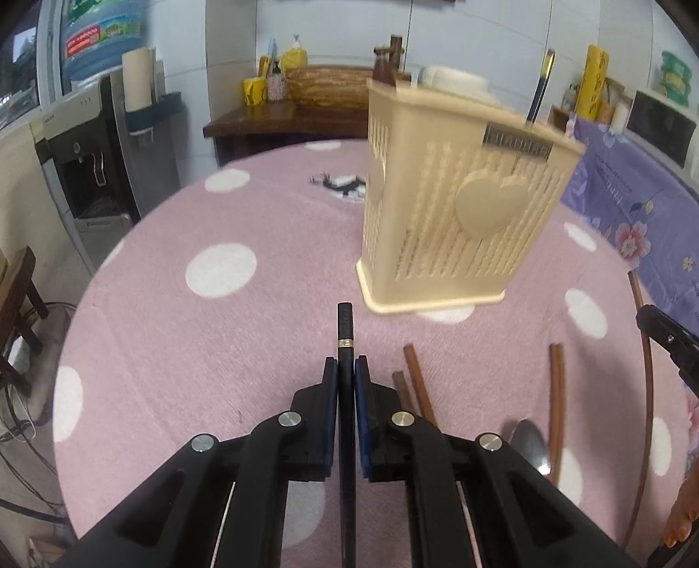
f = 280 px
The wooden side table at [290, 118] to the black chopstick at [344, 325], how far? 71.8 cm
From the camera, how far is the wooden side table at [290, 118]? 65.4 cm
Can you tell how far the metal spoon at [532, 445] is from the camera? 12.3 cm
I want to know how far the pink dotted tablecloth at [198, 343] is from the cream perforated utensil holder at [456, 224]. 19.4 cm
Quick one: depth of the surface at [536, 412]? 15.7 cm
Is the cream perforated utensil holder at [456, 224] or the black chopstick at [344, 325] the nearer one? the black chopstick
